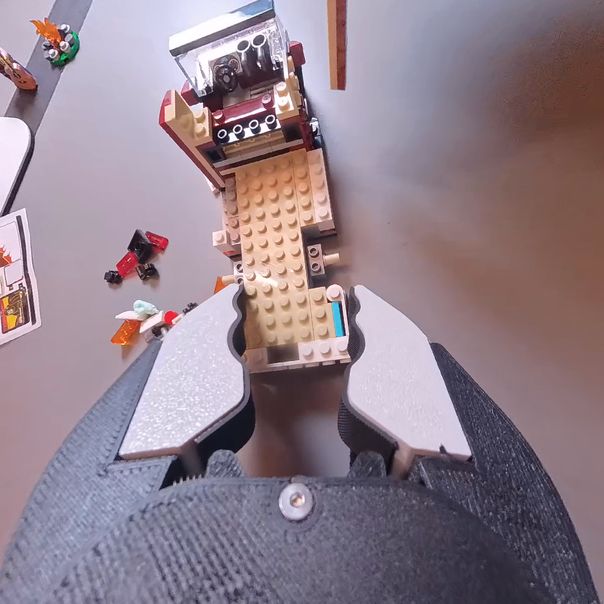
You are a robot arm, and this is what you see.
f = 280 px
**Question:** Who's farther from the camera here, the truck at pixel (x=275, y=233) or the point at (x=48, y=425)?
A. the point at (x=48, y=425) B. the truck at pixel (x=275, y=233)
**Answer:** A

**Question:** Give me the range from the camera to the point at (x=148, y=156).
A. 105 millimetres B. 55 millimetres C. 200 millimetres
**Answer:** C

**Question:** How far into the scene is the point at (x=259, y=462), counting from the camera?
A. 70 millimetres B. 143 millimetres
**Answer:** B

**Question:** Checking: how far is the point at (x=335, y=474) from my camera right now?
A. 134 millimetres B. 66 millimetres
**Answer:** A

